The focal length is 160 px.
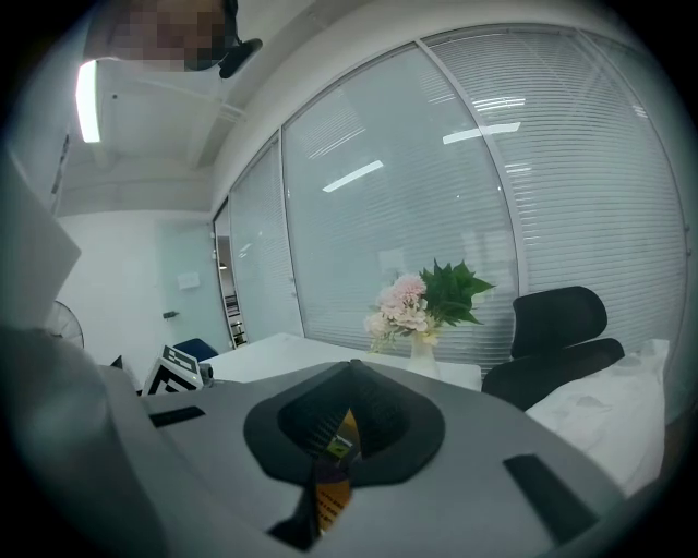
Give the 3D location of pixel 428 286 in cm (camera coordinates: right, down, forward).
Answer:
(14.8, 1.4, 30.1)

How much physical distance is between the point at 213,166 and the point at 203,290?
7.025ft

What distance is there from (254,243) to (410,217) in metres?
1.215

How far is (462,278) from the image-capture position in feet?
0.921

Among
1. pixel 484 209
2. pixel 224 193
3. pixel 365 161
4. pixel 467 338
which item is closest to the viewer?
pixel 484 209

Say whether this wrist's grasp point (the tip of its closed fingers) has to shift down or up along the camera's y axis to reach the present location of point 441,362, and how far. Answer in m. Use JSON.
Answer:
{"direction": "down", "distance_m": 0.243}

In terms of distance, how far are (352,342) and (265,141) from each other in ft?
5.394

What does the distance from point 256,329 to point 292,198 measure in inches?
47.33

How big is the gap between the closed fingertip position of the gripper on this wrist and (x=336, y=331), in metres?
0.761

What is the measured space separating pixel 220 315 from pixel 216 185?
193.2 cm

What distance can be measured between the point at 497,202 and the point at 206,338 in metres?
3.080

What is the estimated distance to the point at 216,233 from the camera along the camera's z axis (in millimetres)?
2058

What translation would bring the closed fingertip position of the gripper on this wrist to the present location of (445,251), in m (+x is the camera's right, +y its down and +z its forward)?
(0.330, -0.148, 0.410)

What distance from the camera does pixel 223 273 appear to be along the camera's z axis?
2054 millimetres

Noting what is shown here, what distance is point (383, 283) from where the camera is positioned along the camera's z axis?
2.166ft

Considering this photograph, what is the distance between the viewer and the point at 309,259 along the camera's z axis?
88.4 cm

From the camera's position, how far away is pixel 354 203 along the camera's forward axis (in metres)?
0.691

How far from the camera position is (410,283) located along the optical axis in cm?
29.7

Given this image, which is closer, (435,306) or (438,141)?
(435,306)

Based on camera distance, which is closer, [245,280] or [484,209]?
[484,209]

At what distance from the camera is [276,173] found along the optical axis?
100.1 centimetres

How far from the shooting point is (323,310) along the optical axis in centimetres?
86.7

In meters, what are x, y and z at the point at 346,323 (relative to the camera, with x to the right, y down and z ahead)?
(-0.023, 0.216, 0.787)

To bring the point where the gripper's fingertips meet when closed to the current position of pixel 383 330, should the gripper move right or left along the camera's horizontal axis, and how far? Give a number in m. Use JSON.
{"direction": "right", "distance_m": 0.065}

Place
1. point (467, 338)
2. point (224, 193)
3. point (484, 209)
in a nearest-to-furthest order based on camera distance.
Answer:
1. point (484, 209)
2. point (467, 338)
3. point (224, 193)

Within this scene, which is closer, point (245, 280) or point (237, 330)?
point (245, 280)

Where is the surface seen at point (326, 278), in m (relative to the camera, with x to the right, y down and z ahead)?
(-0.124, -0.002, 0.829)
